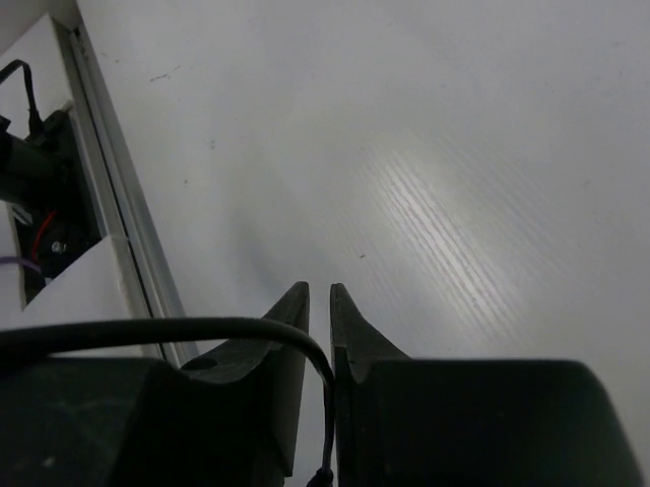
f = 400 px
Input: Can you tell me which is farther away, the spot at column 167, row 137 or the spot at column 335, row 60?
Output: The spot at column 167, row 137 is farther.
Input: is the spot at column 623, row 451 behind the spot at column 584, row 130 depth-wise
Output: no
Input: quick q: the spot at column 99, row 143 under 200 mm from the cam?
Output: no
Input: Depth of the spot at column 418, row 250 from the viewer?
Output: Depth: 255 mm.
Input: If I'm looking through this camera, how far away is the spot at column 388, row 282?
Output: 256 mm.
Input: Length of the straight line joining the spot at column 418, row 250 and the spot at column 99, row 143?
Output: Looks like 384 mm.
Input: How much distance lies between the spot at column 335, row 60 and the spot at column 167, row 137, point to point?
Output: Estimated: 178 mm.
